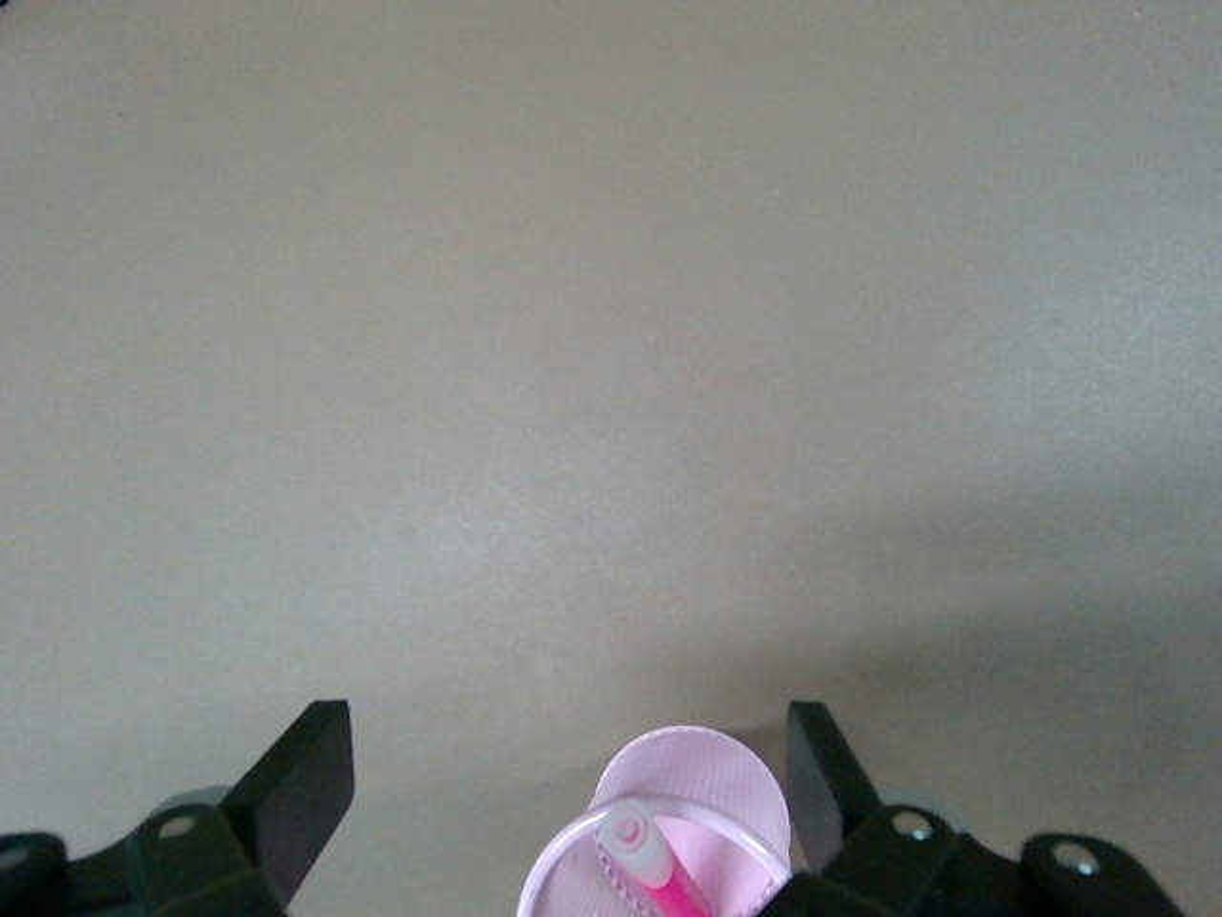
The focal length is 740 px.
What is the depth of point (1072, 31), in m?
0.31
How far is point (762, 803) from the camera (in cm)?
26.9
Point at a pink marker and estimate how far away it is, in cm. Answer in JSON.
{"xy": [634, 845], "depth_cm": 20.4}
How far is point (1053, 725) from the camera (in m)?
0.29
